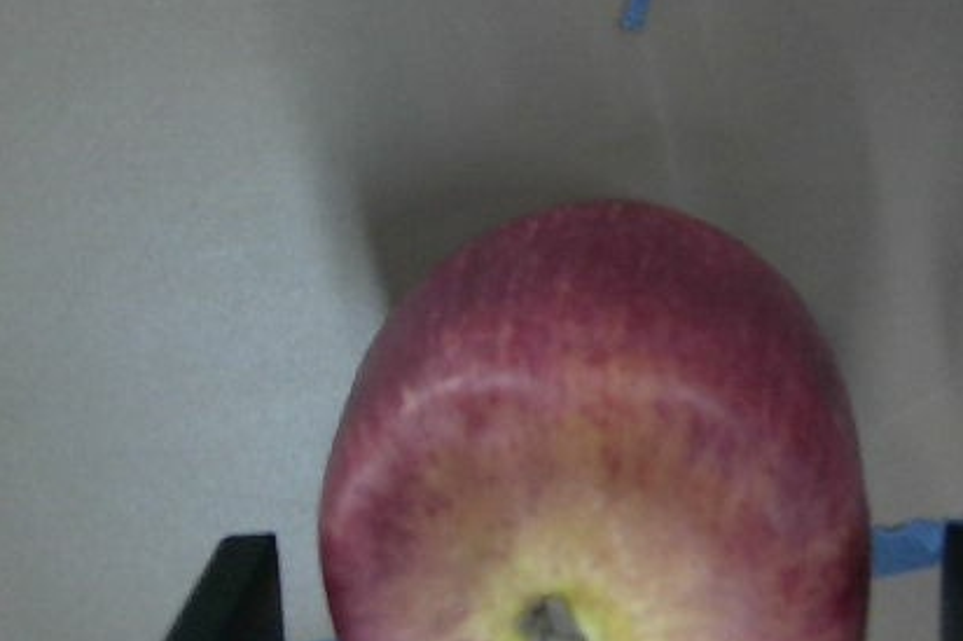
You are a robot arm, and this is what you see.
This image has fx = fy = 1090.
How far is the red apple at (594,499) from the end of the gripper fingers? 4.3 centimeters
